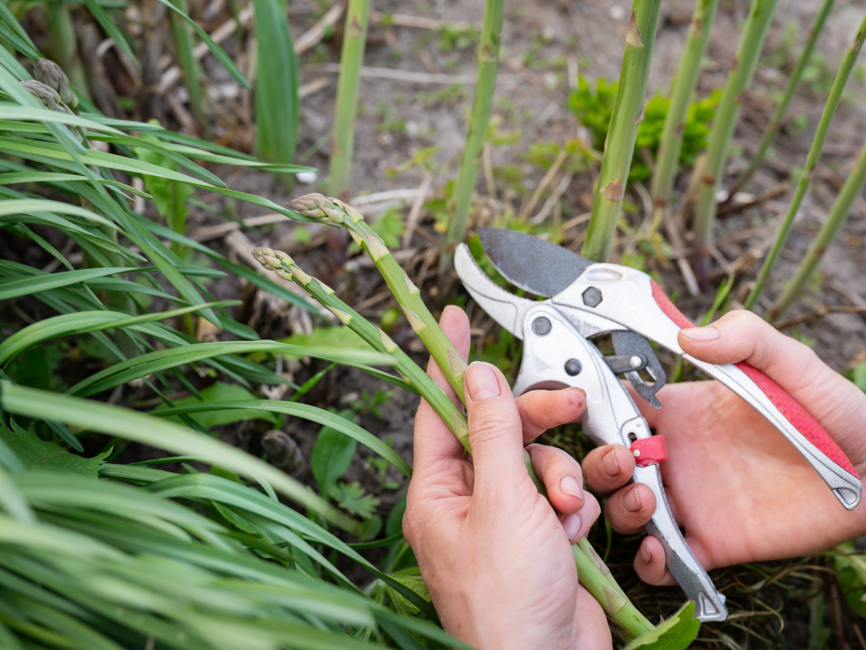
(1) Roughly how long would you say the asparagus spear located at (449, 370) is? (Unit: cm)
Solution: Probably 20.3 cm.
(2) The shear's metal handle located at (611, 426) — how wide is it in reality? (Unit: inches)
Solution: Just about 0.8 in.
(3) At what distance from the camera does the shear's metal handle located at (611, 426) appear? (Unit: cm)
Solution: About 34.5 cm from the camera.
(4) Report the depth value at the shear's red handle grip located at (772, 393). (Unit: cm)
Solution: That's 32.8 cm.
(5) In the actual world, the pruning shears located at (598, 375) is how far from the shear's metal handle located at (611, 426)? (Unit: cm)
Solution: I get 2.1 cm.
